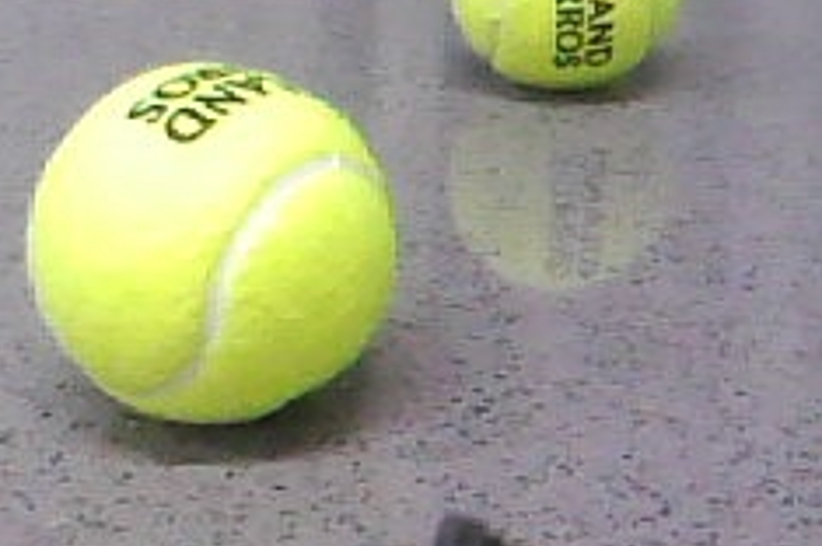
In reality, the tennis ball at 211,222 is 0.067 metres wide.
